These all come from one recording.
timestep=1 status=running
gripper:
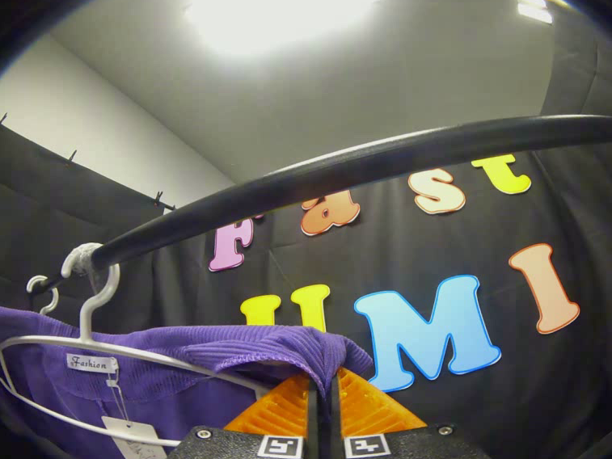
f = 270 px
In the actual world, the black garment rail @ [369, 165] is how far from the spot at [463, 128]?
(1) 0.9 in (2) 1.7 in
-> 2
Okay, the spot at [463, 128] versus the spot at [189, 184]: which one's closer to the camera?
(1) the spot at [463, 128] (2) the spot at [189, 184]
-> 1
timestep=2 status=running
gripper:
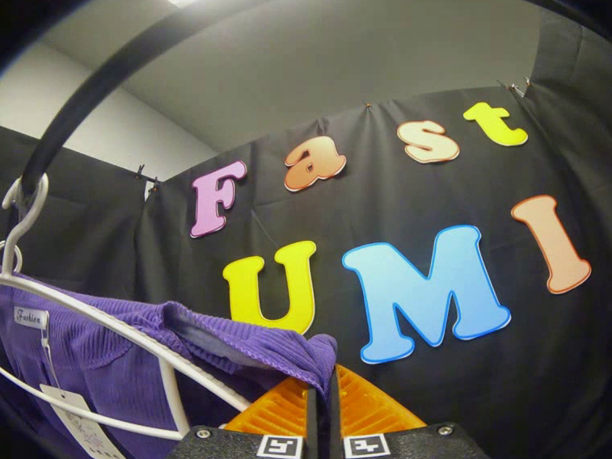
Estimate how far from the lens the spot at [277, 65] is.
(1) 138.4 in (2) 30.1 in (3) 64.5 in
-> 3
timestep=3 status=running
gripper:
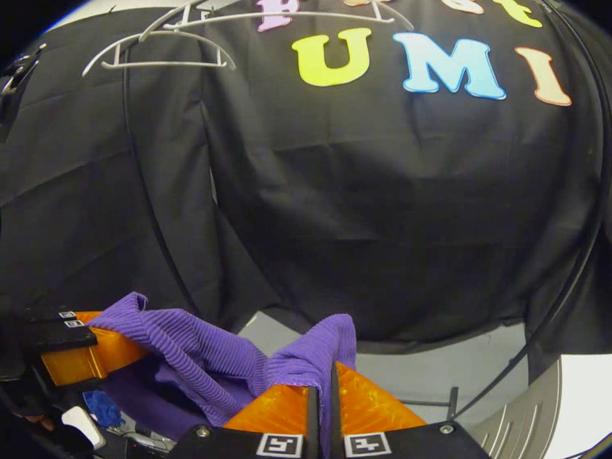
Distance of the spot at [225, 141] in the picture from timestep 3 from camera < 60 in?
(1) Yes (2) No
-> 1
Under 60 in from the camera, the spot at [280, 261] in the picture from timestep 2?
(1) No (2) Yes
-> 2
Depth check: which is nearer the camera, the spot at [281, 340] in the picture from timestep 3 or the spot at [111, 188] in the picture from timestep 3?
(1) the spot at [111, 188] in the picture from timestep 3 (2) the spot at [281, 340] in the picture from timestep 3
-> 1
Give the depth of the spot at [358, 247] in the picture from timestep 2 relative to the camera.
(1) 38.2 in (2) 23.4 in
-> 2
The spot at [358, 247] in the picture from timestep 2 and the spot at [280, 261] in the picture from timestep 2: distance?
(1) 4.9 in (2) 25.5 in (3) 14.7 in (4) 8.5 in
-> 4
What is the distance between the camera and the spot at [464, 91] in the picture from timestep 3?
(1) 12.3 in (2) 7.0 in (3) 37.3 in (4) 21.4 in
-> 4
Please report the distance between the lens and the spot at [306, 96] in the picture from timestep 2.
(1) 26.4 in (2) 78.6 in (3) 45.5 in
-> 2
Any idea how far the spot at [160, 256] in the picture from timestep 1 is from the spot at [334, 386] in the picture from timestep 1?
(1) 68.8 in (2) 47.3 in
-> 2
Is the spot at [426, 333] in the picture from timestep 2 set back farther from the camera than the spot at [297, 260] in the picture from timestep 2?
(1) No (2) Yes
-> 1
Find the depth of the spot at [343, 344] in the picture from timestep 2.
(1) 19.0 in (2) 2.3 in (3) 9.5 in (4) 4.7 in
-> 1
